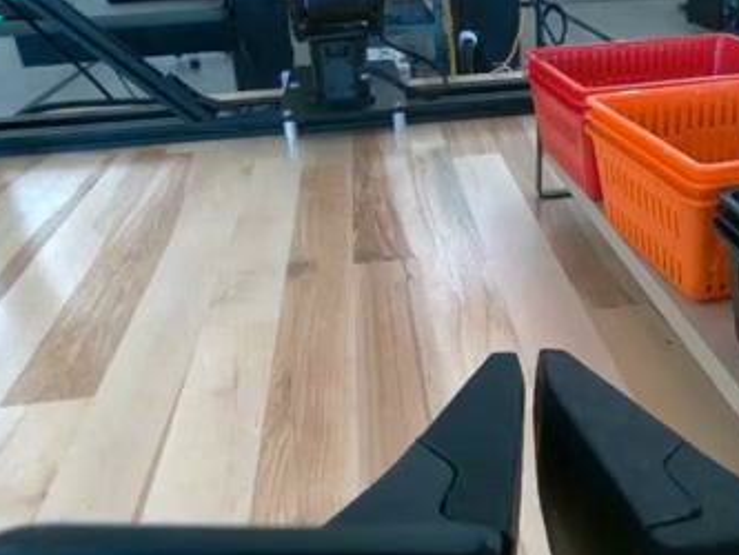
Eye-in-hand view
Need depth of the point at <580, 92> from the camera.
39.8 cm
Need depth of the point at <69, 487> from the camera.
33.4 cm
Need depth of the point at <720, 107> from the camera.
39.9 cm
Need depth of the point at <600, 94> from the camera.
39.3 cm
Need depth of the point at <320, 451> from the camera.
34.1 cm
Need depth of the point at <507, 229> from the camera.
53.5 cm
